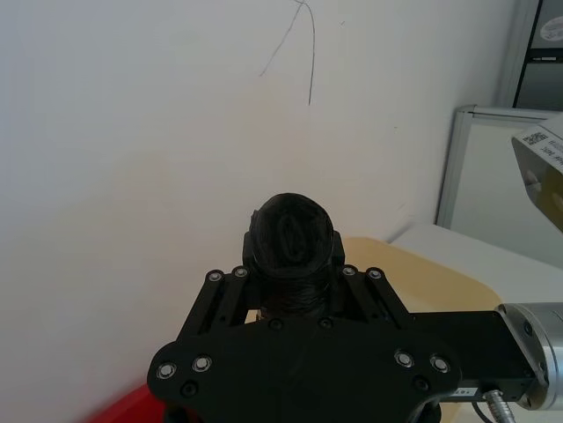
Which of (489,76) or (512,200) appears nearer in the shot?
(512,200)

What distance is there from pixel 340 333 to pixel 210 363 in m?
0.042

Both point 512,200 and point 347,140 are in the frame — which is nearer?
point 347,140

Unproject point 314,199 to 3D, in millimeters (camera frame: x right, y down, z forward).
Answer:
(49, -19, 499)

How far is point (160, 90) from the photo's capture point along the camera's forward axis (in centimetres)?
29.1

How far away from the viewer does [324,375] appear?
9.7cm

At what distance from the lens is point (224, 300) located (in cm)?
14.6

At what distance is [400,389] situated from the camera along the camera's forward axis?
93mm

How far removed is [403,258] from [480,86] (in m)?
0.626

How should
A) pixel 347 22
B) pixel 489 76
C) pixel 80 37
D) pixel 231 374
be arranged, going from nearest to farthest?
pixel 231 374 → pixel 80 37 → pixel 347 22 → pixel 489 76

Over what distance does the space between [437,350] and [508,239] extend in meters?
0.901

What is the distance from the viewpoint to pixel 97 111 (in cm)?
26.3

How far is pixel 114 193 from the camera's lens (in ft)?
0.966

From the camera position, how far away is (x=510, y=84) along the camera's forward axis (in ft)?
3.290

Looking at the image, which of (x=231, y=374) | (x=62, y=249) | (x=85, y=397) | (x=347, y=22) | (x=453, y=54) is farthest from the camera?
(x=453, y=54)

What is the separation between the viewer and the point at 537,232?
800 millimetres

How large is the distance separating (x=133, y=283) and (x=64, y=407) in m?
0.122

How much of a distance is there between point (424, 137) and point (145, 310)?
62.5cm

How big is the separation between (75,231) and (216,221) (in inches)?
5.62

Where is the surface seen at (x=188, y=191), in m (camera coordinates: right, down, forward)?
(-0.092, -0.021, 0.346)

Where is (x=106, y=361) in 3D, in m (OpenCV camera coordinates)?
(-0.169, 0.144, 0.331)

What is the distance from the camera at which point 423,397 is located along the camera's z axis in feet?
0.301
